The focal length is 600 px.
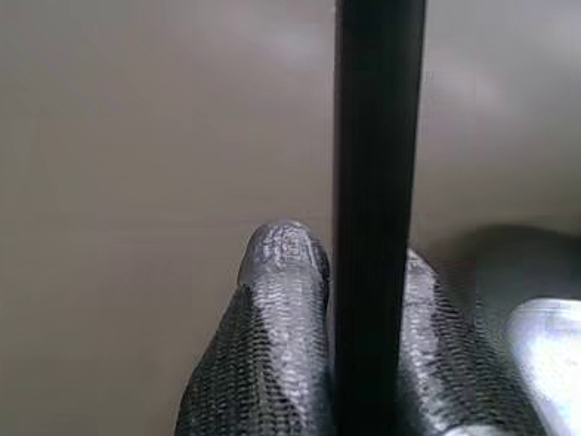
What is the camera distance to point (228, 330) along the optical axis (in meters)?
0.07

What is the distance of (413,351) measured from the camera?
0.07 metres

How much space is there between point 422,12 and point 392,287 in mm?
26

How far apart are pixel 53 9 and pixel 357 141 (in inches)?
7.12

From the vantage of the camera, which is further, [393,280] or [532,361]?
[532,361]

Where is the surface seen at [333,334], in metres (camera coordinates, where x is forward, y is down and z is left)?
(0.062, 0.012, -0.004)

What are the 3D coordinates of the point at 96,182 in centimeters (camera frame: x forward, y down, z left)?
(27.4, -1.6, 8.8)

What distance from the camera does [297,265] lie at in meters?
0.08

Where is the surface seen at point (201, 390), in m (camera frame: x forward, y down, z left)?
(0.064, 0.018, 0.009)

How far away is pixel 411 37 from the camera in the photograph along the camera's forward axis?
0.183 ft

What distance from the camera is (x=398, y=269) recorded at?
0.06 meters

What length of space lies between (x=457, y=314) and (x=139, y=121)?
0.711 feet

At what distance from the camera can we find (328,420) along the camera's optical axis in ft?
0.20

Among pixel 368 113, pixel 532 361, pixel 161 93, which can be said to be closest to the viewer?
pixel 368 113

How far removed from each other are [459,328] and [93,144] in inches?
8.64

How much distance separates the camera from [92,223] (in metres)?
0.29

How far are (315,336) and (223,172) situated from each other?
0.26 m

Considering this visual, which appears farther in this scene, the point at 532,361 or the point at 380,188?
the point at 532,361

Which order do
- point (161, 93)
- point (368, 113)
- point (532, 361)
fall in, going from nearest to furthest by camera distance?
point (368, 113) < point (161, 93) < point (532, 361)

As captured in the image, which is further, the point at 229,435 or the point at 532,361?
the point at 532,361

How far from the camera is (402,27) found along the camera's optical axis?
0.06 m

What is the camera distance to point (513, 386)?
0.214 ft
